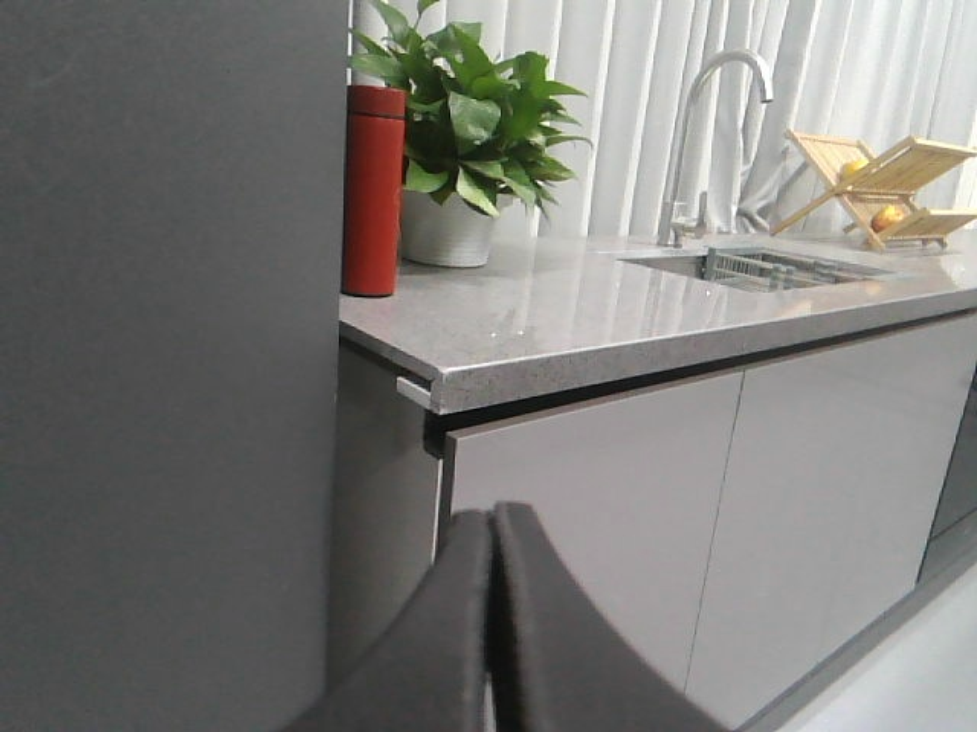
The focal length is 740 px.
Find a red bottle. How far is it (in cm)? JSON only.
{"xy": [374, 107], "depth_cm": 79.1}
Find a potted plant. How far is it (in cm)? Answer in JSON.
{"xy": [486, 118], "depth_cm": 97.6}
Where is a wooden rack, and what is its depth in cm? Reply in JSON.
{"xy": [893, 174], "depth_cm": 198.5}
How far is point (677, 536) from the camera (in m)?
0.985
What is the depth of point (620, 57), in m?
1.612
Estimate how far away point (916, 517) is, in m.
1.606
